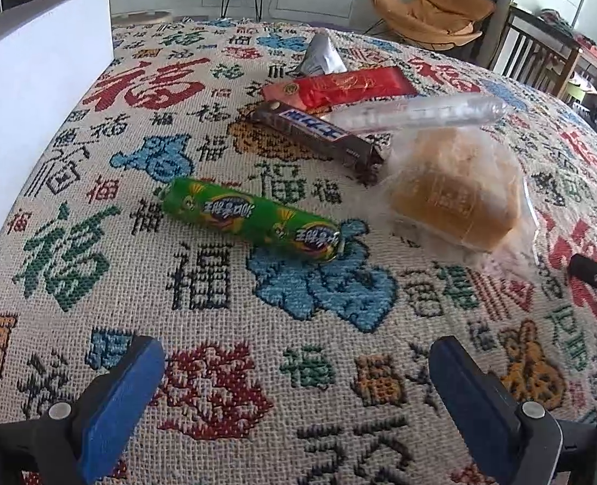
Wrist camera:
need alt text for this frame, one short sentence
A gripper reaches over packaged snacks on a cloth covered in woven characters.
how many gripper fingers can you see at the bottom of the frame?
two
Estimate how far from the lens the red packet located at (x=339, y=86) is.
Roughly 256 millimeters.
the depth at pixel (x=539, y=333)?
Roughly 158 millimeters.
The silver wrapper located at (x=323, y=56) from the bagged bread located at (x=454, y=197), distance?
Roughly 202 millimeters.
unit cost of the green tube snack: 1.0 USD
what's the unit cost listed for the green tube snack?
1.0 USD
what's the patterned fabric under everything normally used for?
covering a table
